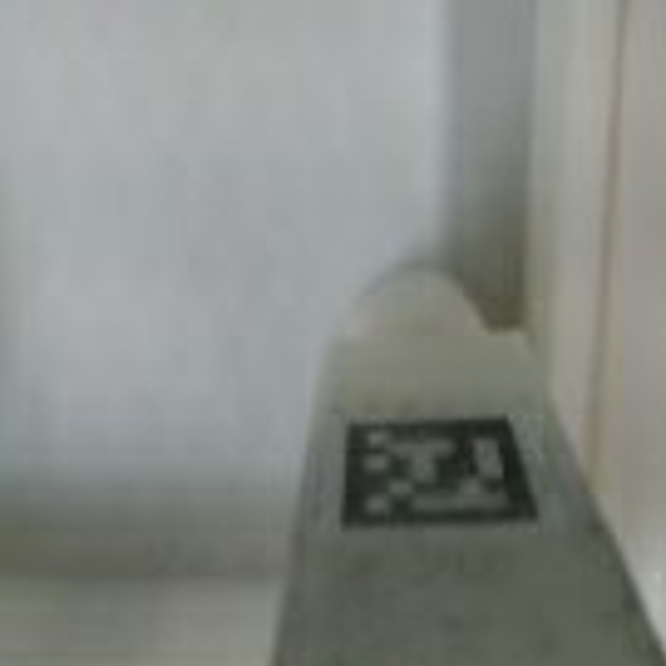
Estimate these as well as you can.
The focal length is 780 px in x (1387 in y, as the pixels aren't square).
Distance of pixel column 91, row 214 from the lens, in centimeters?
It's about 13.5 cm away.
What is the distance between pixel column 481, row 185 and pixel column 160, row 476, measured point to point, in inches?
About 2.5 in.
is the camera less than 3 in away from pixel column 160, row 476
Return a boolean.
False
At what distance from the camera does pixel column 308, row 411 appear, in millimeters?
Somewhere near 138 mm.
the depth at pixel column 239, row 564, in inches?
Roughly 5.6 in from the viewpoint.
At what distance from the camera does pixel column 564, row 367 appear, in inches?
Approximately 4.4 in.
